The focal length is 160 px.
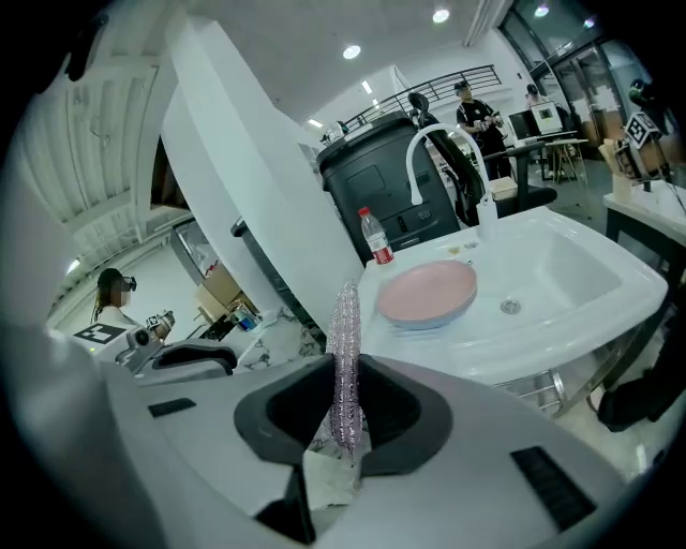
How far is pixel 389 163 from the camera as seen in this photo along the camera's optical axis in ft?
2.089

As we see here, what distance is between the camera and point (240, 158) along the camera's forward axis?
0.379 m

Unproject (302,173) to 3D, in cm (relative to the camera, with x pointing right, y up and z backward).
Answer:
(-14.9, 36.3, -51.2)

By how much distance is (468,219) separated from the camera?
2.657 ft

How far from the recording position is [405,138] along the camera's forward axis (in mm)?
577

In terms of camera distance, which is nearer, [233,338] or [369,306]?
[369,306]

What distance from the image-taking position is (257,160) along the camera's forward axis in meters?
0.372

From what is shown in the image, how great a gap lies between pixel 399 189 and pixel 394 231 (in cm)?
20.3

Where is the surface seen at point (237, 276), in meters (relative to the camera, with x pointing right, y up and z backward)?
(-0.860, -0.012, -1.160)

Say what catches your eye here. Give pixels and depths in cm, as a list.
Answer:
- red-capped bottle (370, 238): 50.9 cm

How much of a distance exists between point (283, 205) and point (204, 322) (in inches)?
67.44

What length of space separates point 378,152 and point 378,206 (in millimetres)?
251

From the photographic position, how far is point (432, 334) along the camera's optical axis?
0.286 meters

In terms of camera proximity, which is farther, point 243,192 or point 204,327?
point 204,327

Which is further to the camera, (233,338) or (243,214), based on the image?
(233,338)

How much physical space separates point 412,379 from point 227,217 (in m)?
1.360

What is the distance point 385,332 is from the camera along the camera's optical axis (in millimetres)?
348

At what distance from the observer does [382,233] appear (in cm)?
50.0
